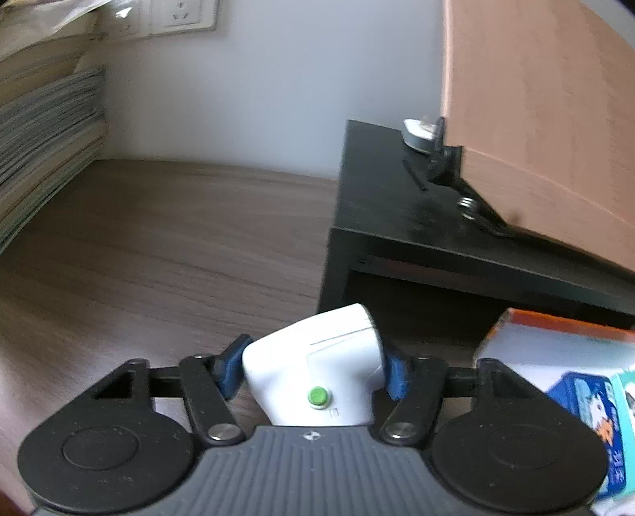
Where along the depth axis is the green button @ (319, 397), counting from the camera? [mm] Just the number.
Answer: 104
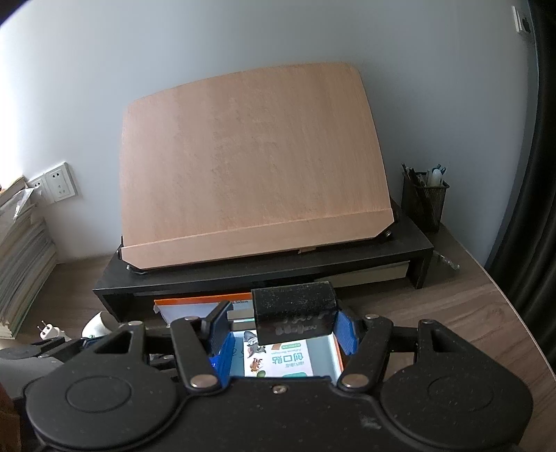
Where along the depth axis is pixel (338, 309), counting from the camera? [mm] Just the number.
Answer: 117
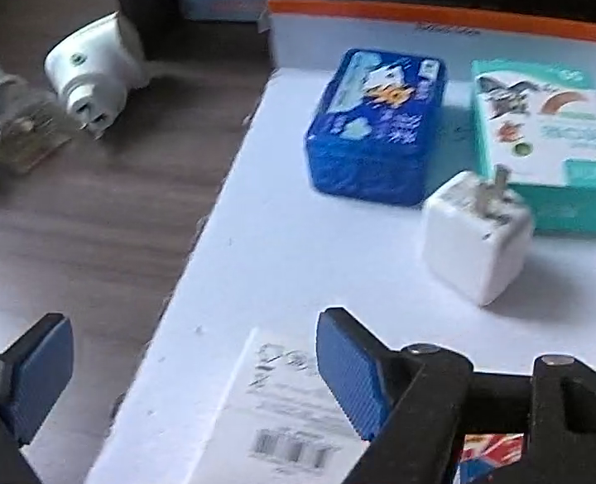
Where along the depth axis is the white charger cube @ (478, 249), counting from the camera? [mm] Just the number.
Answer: 233
